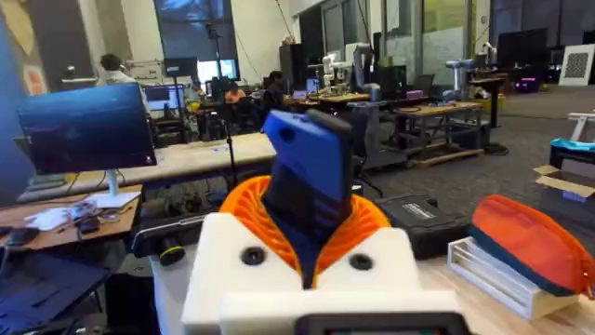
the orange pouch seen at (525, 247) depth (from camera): 0.578m
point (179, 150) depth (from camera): 2.165m
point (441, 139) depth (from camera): 4.748m
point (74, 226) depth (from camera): 1.210m
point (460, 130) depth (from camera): 4.533m
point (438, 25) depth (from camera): 4.557m
